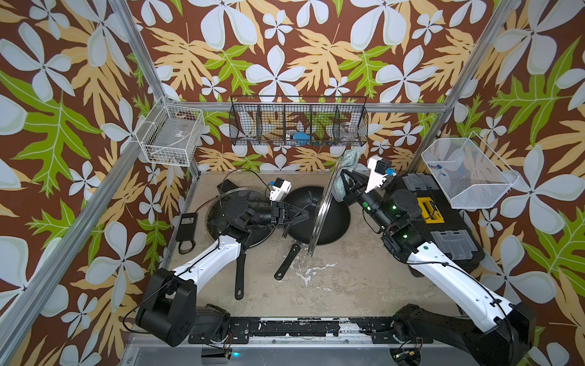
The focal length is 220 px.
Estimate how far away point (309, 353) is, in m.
0.740
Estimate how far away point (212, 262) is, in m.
0.511
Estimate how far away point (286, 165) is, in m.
1.245
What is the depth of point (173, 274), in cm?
45.4
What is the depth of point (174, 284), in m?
0.458
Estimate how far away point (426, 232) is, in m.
0.806
